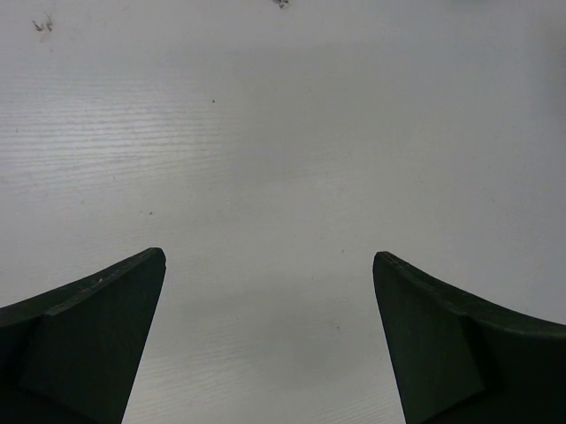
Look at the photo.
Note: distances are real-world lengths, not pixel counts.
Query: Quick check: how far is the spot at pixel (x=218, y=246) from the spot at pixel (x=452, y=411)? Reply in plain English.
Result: I get 24.2 cm.
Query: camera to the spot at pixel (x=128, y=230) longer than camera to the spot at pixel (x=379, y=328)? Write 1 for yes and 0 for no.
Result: 0
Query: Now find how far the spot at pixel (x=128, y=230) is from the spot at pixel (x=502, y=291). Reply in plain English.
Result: About 38.7 cm apart.
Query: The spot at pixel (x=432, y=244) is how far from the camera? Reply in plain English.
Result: 35.4 cm, roughly.
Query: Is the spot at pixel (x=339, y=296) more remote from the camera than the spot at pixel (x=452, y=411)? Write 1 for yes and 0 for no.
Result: 1
